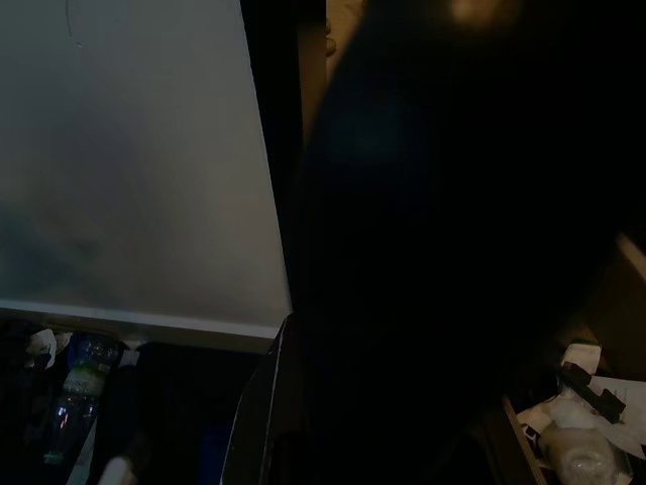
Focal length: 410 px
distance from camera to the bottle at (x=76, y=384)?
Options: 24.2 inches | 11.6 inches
24.2 inches
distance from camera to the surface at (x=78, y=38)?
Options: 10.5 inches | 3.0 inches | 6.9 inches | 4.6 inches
10.5 inches
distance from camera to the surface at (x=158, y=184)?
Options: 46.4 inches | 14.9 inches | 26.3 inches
14.9 inches
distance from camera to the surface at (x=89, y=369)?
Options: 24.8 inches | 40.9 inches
24.8 inches
